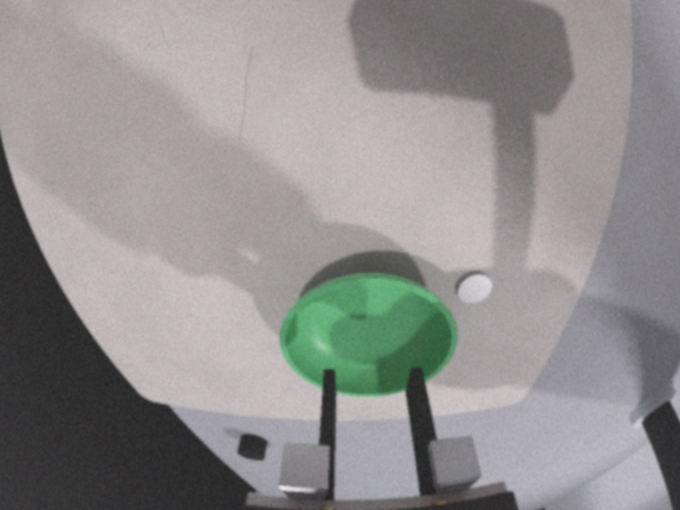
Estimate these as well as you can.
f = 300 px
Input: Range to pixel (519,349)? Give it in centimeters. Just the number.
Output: 15.9
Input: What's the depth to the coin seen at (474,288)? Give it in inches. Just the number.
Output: 5.3
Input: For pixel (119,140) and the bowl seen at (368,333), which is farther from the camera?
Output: bowl seen at (368,333)
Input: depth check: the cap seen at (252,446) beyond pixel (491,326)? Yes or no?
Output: yes
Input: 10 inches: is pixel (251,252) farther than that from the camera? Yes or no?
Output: no
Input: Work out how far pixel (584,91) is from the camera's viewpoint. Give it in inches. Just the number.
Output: 3.2
